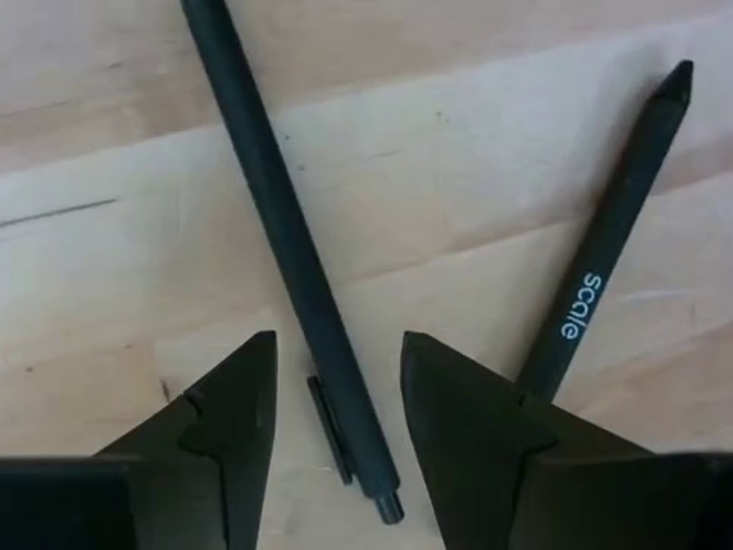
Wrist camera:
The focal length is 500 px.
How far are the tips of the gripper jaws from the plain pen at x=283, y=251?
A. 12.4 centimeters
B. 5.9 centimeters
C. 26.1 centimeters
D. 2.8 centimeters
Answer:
D
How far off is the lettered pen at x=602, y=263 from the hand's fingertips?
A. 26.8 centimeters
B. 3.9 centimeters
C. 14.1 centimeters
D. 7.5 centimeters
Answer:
D
